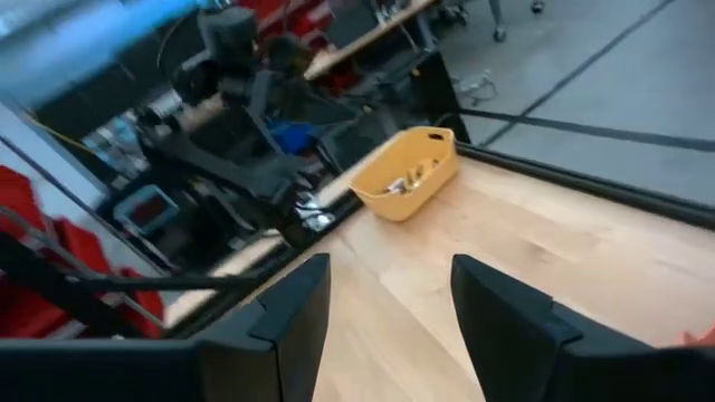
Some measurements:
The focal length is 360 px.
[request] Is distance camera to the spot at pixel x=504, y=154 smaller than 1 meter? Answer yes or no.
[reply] yes
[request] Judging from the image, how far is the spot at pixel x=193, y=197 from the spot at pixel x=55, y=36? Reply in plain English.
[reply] About 2.04 meters, straight-line.
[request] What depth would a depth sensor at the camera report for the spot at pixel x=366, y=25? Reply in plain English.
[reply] I'd estimate 3.03 meters.
